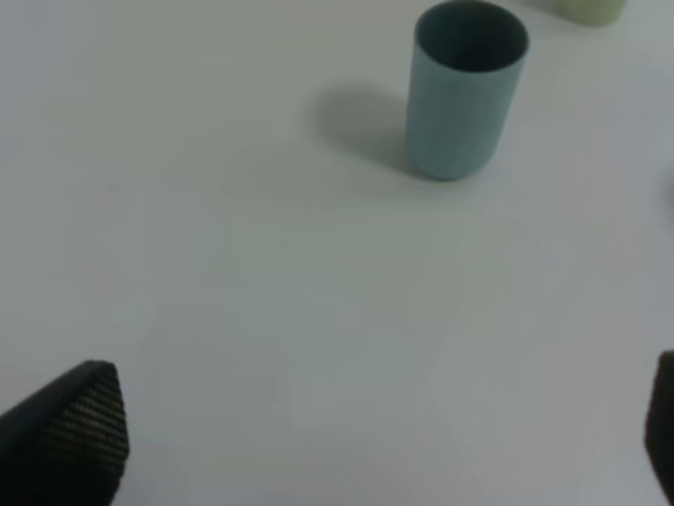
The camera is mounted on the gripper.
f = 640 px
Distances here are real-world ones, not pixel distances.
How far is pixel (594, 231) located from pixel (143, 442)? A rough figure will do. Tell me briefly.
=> Roughly 29 centimeters in a straight line.
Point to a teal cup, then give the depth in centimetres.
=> (463, 95), 37 centimeters
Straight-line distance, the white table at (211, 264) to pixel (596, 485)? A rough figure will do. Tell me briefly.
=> It comes to 23 centimeters.
